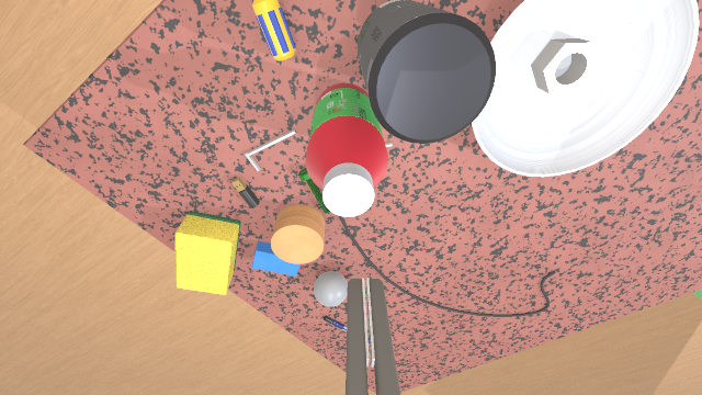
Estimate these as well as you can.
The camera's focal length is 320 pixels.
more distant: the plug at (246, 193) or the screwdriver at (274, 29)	the plug
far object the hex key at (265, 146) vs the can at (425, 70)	the hex key
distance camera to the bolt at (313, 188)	327 mm
